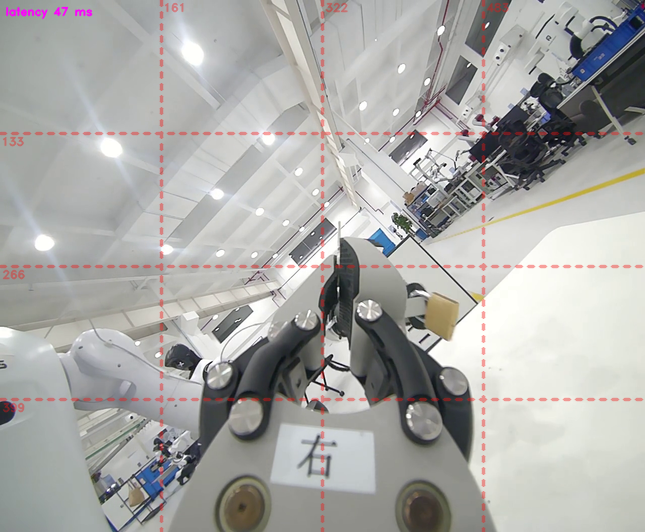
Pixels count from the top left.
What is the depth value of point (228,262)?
5.73 m

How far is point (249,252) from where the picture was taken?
6.05 m

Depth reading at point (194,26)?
2.06 m

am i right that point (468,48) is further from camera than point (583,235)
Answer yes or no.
yes

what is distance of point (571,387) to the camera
0.25 m

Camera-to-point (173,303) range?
5.31 m

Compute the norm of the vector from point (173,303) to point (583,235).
6.45 m

